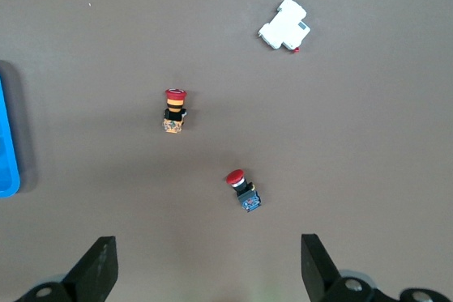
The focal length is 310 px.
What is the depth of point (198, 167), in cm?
61.8
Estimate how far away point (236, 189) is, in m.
0.60
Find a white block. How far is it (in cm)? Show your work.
Pixel: (284, 23)
Edges: (272, 48), (304, 9)
Size in pixels = √((304 - 272)² + (48 - 9)²) = 50 px
Physical size ≈ 8.3 cm
Depth = focal length × physical size / size in pixels = 310 × 8.3 / 50 = 51.5 cm
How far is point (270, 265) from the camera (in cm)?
66.3
